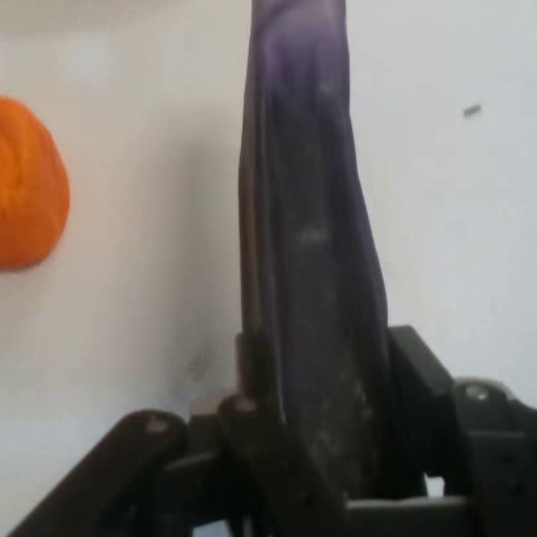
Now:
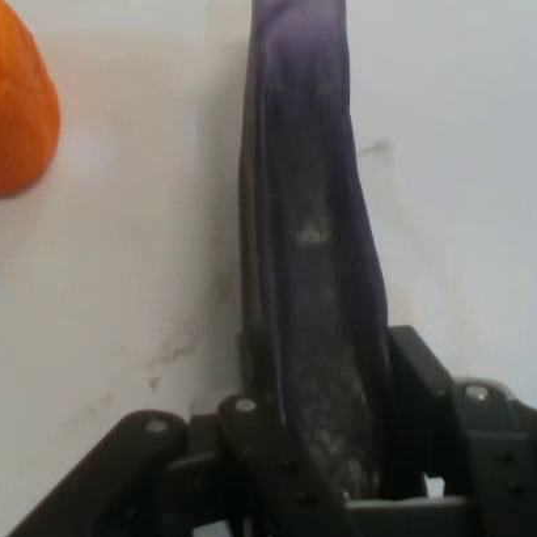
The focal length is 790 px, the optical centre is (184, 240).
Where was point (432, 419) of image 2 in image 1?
on the gripper
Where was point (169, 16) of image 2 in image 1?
[172, 110]
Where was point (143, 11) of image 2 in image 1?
[149, 103]
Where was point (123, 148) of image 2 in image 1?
[122, 232]
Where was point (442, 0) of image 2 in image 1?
[415, 115]
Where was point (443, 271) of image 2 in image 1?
hidden
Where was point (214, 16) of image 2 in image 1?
[212, 113]
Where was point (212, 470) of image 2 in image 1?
moved
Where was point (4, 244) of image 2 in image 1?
[13, 312]
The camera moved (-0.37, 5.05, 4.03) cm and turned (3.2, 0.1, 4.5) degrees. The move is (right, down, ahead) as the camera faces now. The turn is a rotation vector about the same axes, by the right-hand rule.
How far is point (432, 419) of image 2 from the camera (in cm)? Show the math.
In image 1: it moves with the camera, so can't triangulate
Depth by eye ≈ 14.4 cm
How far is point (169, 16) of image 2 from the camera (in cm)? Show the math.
In image 1: (172, 110)
Lens distortion: small
Corrected for the turn = (172, 110) rotated by (-3.2, -0.1, -4.5) degrees = (162, 156)
Shift in y = 156 - 16 = 140 px
Pixels from centre = 156 - 240 = -84 px
Depth = (focal length · move down - pixels from centre · move ahead) / shift = (790 · 5.05 - (-84) · 4.03) / 140 = (3989.5 - (-338.52)) / 140 = 4328.02 / 140 = 30.9 cm
